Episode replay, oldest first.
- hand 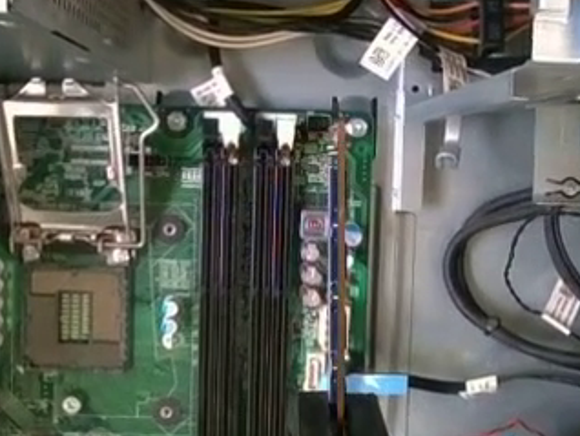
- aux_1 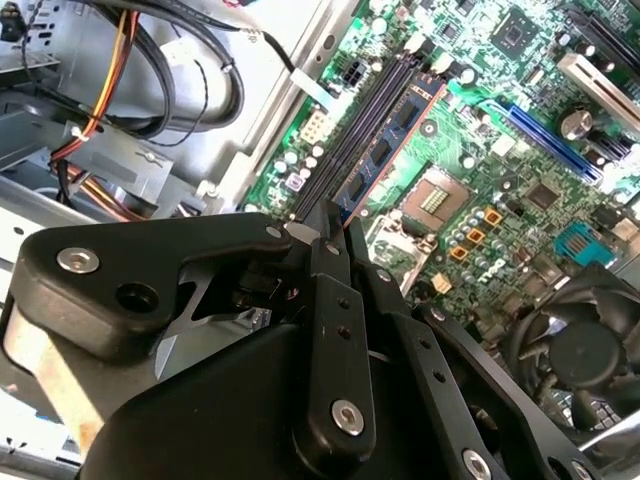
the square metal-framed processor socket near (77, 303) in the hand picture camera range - 0.290m
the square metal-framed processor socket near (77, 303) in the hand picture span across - 0.041m
